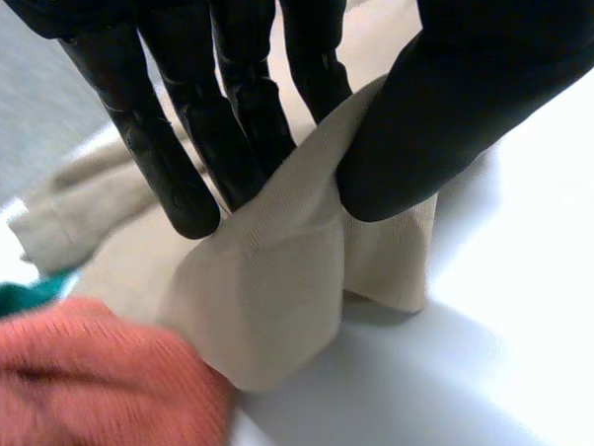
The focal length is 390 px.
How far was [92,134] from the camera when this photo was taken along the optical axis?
0.638 meters

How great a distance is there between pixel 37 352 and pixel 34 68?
0.592 meters

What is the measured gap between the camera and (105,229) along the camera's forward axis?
302 millimetres

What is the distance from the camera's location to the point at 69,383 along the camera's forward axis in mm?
136

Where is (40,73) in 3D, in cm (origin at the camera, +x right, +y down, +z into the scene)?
(-38.1, -22.2, 57.7)

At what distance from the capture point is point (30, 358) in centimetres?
13.4

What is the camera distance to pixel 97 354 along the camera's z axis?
13.9 centimetres

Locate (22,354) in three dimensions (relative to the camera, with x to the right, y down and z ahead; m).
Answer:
(-0.096, 0.046, 0.134)

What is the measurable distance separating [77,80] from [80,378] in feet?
2.000

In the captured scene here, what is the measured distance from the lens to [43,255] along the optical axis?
300 mm

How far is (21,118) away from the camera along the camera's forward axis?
0.574 m

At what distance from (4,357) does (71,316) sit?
24 mm

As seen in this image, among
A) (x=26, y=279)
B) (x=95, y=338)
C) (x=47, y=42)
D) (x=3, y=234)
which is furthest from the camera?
(x=47, y=42)

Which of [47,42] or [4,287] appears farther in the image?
[47,42]

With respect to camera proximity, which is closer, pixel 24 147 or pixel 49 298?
pixel 49 298

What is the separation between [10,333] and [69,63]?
1.955ft

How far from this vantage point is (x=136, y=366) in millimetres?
141

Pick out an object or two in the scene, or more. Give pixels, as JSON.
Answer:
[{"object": "beige cloth", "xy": [279, 278]}]
